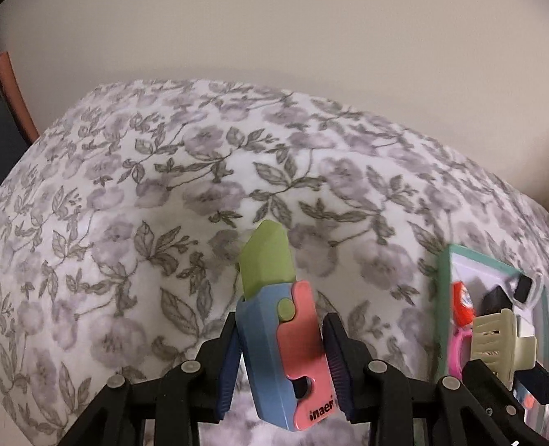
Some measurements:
> I'm wondering how far the toy knife at pixel (282, 343) is from the big flowered blanket at pixel (125, 226). Reply in plain English.
The distance of the big flowered blanket at pixel (125, 226) from the toy knife at pixel (282, 343) is about 249mm.
> Estimate the camera's range to the toy knife at pixel (282, 343). Reply in plain English.
Seen from the camera, the toy knife at pixel (282, 343) lies at a depth of 99mm.
> How far into the scene is the big flowered blanket at pixel (125, 226), counting from the camera? Reply in plain English.
Along the camera's viewing axis, the big flowered blanket at pixel (125, 226) is 263mm out.
> What is the range offset of the point at (151, 209) behind the point at (180, 389)? Reply in plain English.
Compared with the point at (180, 389), the point at (151, 209) is farther from the lens by 218mm.
> What's the distance from my viewpoint to the point at (299, 74)? Reply in plain English.
The estimated depth of the point at (299, 74) from the camera is 418mm.
> what depth is the point at (430, 211) at
Reply in plain English.
The point at (430, 211) has a depth from the camera of 295mm.
> Which is closer to the camera if you compare the point at (269, 234) and the point at (299, 139)? Reply in plain English.
Out of the point at (269, 234) and the point at (299, 139), closest to the camera is the point at (269, 234).
